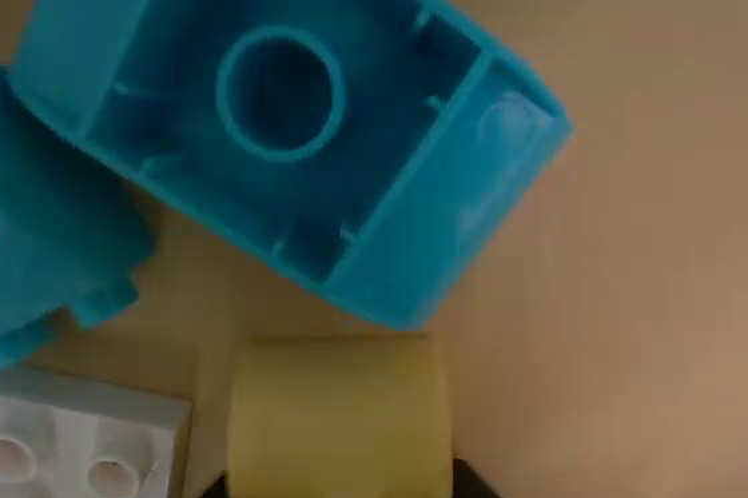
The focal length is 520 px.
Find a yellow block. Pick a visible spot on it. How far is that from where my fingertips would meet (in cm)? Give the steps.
Where the fingertips would meet: pixel (345, 493), depth ≈ 9.5 cm
Yellow block: pixel (339, 413), depth ≈ 7.1 cm
Forward = object depth − fingertip depth = 7.1 − 9.5 = -2.4 cm
Right of the fingertips ≈ -0.1 cm
Down from the fingertips ≈ -2.0 cm
Total distance = √(forward² + right² + down²) = √((-2.4)² + (-0.1)² + (-2.0)²) = 3.1 cm
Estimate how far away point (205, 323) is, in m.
0.09
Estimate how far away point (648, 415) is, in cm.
9.1
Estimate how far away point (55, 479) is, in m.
0.08
